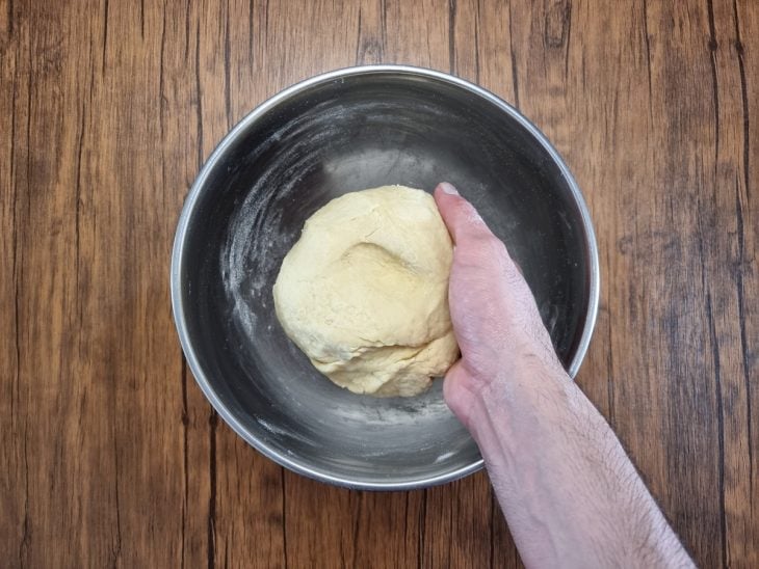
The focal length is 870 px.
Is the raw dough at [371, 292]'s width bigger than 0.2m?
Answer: no
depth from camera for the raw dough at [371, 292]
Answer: About 0.59m.
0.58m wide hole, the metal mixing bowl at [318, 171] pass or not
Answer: yes
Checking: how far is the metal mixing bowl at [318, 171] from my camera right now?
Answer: The depth is 0.62m.
